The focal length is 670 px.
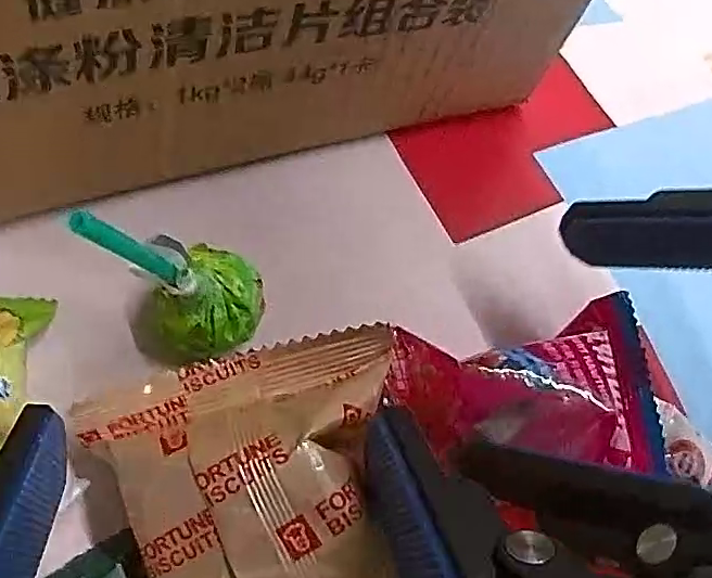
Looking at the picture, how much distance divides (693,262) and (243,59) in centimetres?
11.5

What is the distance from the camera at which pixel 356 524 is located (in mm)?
110

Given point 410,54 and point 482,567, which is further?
point 410,54

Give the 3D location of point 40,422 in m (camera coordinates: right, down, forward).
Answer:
(-0.052, 0.023, 0.103)

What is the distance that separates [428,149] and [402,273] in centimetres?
4.6

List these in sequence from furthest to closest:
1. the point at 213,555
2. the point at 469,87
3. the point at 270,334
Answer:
the point at 469,87
the point at 270,334
the point at 213,555

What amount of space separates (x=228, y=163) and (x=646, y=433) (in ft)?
0.410

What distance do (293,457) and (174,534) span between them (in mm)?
26

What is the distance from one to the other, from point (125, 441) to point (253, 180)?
3.31 inches

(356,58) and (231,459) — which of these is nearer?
(231,459)

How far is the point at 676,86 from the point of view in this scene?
0.262m

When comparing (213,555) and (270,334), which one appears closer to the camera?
(213,555)

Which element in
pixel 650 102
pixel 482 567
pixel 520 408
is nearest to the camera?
pixel 482 567

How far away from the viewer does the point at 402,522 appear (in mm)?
98

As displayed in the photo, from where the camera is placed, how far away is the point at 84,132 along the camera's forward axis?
134mm

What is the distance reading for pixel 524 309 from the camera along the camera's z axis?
0.185 meters

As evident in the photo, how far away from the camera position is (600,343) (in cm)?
14.8

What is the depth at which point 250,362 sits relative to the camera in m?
0.132

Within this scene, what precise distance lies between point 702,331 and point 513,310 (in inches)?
2.95

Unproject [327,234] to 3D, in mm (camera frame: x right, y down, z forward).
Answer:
(-8, -14, 178)

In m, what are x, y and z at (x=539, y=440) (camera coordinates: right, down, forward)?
(0.041, 0.033, 0.140)

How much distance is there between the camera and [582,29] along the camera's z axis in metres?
0.259

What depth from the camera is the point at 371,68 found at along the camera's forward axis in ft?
0.526
